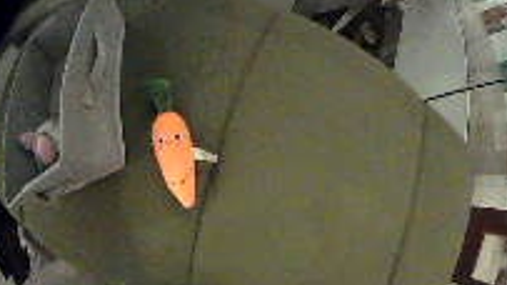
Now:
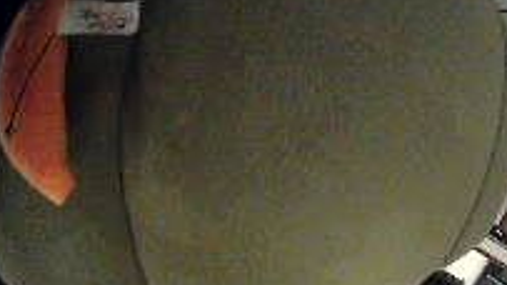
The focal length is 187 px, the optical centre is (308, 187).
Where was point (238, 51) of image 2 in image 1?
[245, 176]
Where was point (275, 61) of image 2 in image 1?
[256, 179]
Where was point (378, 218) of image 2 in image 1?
[300, 242]
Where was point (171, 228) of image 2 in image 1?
[214, 228]
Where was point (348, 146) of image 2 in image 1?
[281, 208]
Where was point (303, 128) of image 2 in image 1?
[264, 201]
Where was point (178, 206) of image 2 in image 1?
[220, 220]
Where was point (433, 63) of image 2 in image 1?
[327, 171]
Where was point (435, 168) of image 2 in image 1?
[336, 221]
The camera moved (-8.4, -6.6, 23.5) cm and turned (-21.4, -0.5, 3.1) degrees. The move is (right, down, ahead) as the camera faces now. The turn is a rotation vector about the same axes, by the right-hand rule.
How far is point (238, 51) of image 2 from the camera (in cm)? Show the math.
In image 1: (245, 176)
Lens distortion: too large to triangulate
Estimated depth ≈ 8.5 cm
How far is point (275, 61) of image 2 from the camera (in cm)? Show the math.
In image 1: (256, 179)
Lens distortion: too large to triangulate
Estimated depth ≈ 9.5 cm
